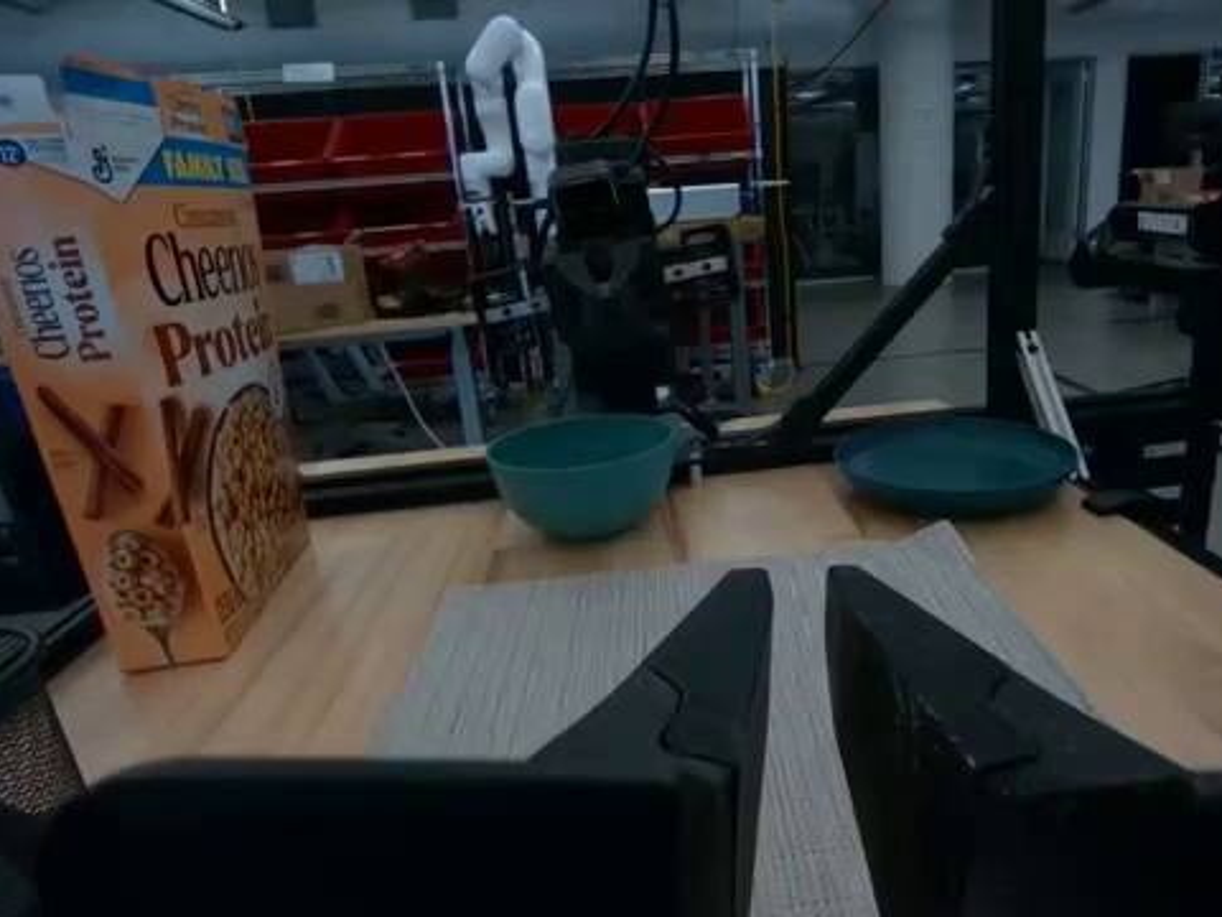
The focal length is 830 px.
1. How broad is the bowl at pixel (568, 495)?
1) 0.06 m
2) 0.13 m
2)
